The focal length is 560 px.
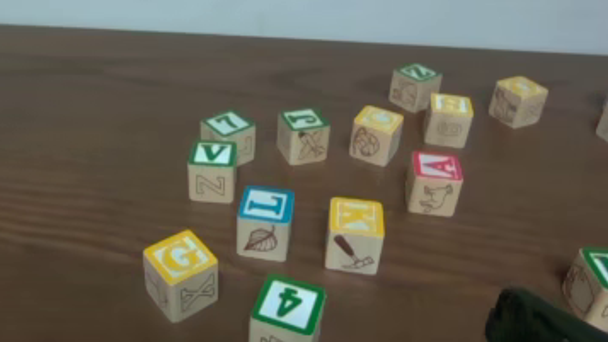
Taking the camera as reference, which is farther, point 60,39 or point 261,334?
point 60,39

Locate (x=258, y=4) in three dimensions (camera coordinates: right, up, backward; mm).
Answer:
(-50, 182, -590)

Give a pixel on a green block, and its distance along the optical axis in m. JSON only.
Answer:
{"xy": [285, 322], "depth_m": 0.264}

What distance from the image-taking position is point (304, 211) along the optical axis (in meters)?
0.375

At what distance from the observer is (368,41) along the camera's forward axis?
0.617 m

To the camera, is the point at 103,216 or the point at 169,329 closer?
the point at 169,329

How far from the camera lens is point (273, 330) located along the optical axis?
264 millimetres

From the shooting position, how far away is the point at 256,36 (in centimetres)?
60.8

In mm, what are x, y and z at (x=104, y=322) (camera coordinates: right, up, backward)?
(-105, -80, -286)

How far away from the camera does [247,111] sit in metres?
0.474

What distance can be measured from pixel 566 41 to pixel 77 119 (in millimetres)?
503

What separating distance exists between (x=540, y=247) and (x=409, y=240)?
7.9cm

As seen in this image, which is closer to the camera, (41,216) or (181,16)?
(41,216)

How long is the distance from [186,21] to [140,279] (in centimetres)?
37.2

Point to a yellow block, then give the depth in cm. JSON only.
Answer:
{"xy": [181, 276], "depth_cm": 27.8}

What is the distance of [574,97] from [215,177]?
358 millimetres

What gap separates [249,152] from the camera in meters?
0.409

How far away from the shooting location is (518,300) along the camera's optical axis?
3.78 inches

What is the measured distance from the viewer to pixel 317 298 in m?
0.278
